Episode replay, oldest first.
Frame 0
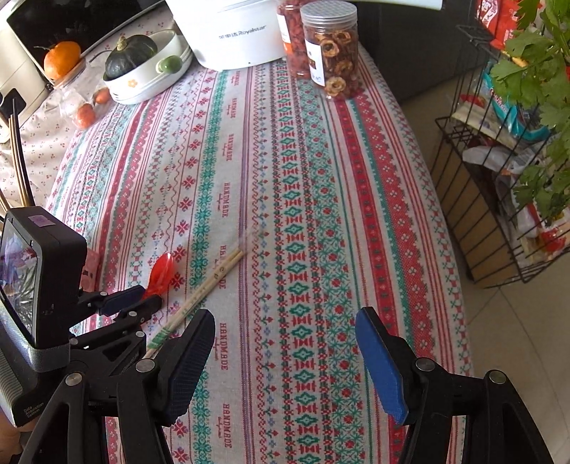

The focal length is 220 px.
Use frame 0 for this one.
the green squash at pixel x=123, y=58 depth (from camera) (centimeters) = 28.9
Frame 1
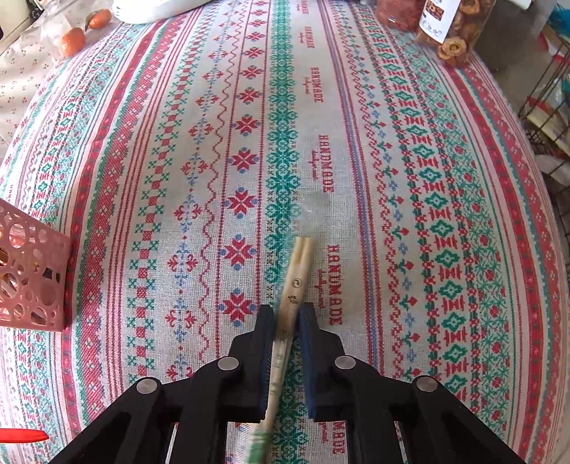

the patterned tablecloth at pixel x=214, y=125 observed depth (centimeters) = 15.8
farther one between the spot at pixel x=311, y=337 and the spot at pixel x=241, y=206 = spot at pixel x=241, y=206
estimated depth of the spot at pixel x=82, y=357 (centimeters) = 11.7
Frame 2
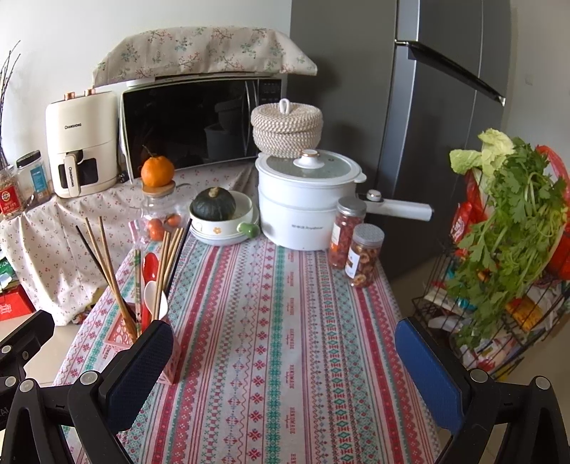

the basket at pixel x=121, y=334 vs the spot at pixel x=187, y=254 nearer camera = basket at pixel x=121, y=334
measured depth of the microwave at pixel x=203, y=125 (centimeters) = 64.6
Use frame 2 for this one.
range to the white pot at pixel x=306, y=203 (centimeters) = 51.4
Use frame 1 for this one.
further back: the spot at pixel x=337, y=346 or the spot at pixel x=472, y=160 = spot at pixel x=472, y=160
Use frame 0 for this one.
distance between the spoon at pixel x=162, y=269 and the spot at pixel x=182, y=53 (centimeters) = 36.1
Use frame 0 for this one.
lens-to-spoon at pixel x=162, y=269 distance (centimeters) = 23.0
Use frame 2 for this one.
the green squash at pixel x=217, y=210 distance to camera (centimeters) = 56.5
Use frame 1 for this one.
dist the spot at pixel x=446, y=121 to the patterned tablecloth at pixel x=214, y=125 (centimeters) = 17.0
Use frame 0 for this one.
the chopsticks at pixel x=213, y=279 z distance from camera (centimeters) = 22.5
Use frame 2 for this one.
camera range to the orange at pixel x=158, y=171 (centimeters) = 53.1
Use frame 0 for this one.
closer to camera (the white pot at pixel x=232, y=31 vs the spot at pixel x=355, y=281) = spot at pixel x=355, y=281
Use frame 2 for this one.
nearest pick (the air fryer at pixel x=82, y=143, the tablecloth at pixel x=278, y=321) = tablecloth
